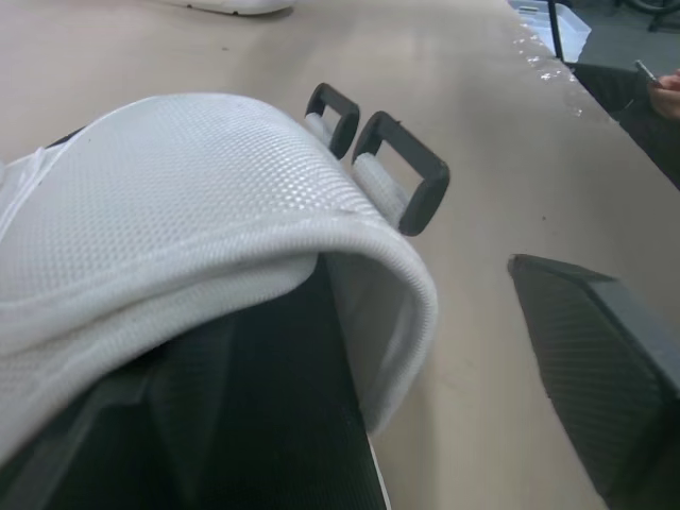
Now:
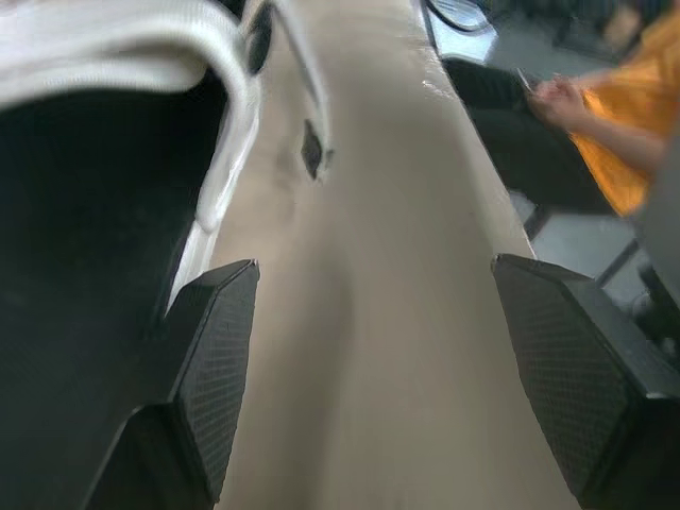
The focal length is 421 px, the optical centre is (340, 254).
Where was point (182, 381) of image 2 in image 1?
on the gripper
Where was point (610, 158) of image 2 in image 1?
out of view
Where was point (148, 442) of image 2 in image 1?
on the gripper
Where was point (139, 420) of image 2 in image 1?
on the gripper
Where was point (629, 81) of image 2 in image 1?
out of view
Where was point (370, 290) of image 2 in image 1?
hidden
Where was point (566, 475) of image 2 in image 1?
on the gripper
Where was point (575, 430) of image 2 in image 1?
on the gripper
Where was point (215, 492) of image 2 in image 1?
on the gripper
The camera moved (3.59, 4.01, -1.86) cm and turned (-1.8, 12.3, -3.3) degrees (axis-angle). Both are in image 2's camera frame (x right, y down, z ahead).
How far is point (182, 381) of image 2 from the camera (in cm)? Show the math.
In image 1: it moves with the camera, so can't triangulate
Depth ≈ 5.9 cm
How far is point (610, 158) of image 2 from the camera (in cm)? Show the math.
In image 1: out of view, so can't triangulate
Depth ≈ 87.2 cm
